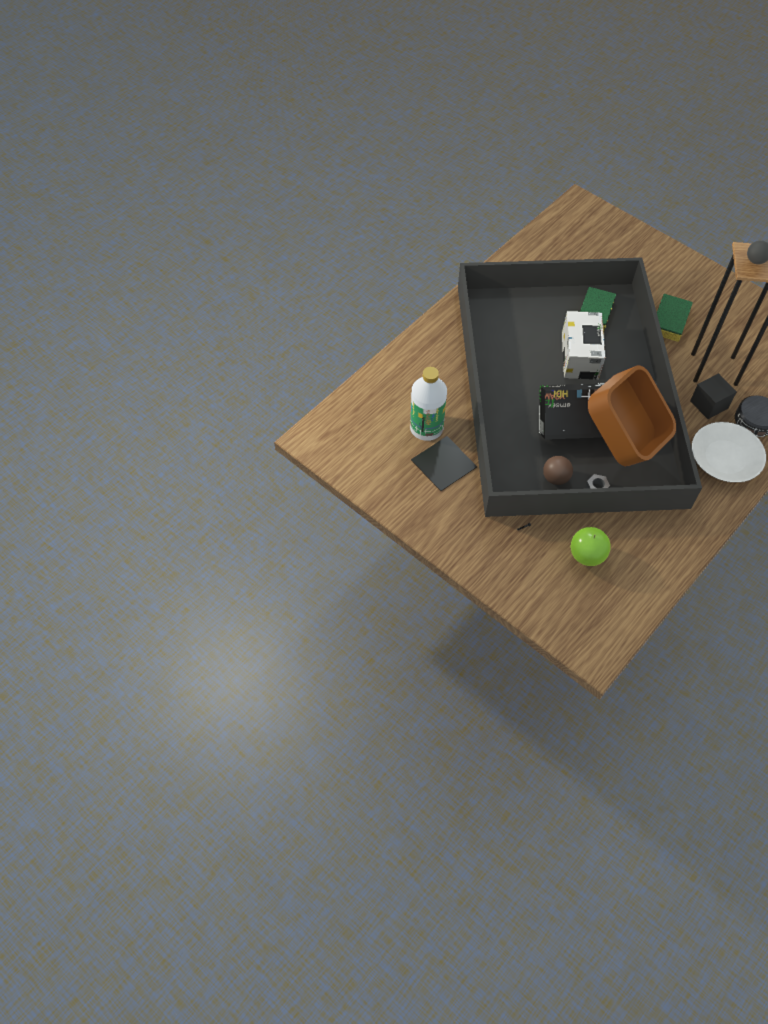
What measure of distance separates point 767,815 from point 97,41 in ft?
11.541

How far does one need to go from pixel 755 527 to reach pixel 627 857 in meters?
0.968

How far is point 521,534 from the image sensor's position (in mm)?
1836

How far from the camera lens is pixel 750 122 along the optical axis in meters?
3.476

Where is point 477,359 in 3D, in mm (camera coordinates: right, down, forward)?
(199, -324, 2055)

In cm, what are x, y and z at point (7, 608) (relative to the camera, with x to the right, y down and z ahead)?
(-95.9, 24.6, 246.0)

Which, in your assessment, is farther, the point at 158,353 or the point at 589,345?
the point at 158,353

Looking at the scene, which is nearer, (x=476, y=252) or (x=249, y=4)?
(x=476, y=252)

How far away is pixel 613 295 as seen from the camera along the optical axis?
211.8 centimetres

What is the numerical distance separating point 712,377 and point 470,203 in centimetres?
153.9

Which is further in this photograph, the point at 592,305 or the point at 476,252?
the point at 476,252

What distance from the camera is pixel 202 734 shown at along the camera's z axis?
7.521ft

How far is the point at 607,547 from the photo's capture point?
5.774 ft

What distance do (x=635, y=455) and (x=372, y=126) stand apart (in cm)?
216.4

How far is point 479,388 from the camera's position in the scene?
1923mm

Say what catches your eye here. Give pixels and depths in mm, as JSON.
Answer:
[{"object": "sponge", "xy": [673, 316], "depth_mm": 2088}, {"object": "tile", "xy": [443, 463], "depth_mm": 1916}]

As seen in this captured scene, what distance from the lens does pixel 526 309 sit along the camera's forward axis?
6.988 feet

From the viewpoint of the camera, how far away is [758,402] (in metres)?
1.959
